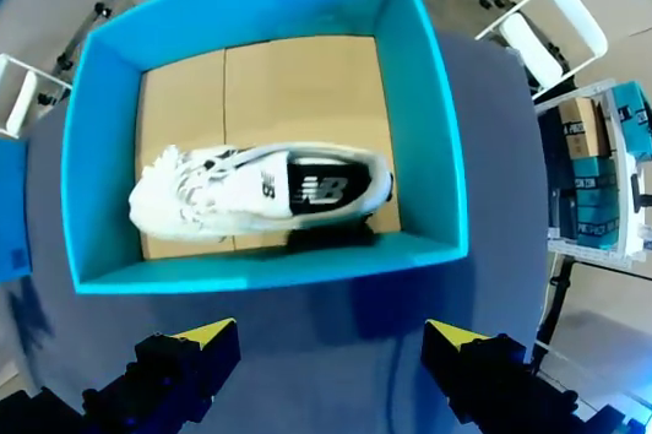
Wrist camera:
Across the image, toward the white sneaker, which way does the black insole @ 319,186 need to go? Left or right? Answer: Left.
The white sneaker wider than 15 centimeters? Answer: No.
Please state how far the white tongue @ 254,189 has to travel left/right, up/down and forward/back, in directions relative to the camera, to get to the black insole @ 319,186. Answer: Right by 5.0 centimeters, up by 1.2 centimeters and forward by 6.4 centimeters.
